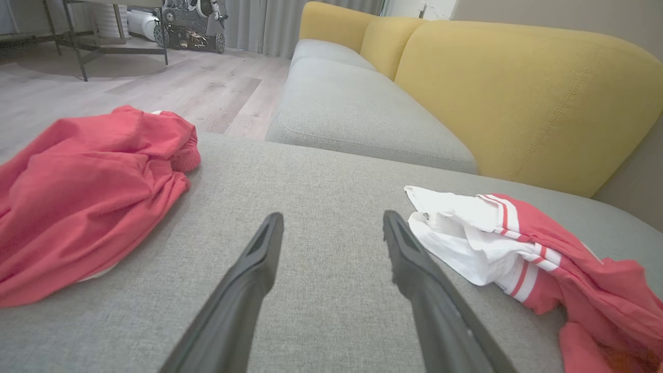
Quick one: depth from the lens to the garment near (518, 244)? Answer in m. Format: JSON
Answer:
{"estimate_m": 0.218}
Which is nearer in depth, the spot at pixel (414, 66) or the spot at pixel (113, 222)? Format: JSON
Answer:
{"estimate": "spot at pixel (113, 222)"}
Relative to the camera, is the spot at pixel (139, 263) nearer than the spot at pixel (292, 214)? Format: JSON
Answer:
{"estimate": true}
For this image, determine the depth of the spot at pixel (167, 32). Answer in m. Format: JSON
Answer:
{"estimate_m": 2.489}
